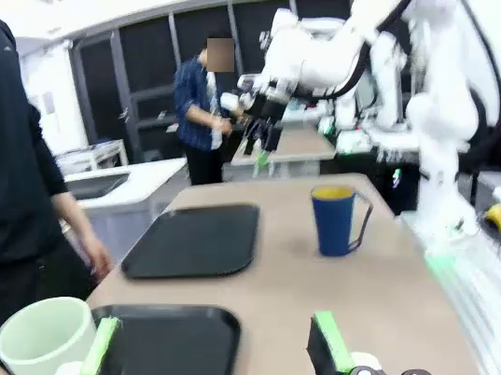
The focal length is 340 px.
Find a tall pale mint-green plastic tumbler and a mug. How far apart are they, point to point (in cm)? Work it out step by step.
Tall pale mint-green plastic tumbler: pixel (48, 338), depth ≈ 27.4 cm
Mug: pixel (332, 201), depth ≈ 52.7 cm
Gap across the image ≈ 37.4 cm
Depth gap = 52.7 - 27.4 = 25.3 cm
Total distance = √(gap across the image² + depth gap²) = √(37.4² + 25.3²) = 45.2 cm
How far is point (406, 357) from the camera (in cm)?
33.8
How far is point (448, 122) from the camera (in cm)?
65.3
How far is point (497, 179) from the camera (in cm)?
222.4
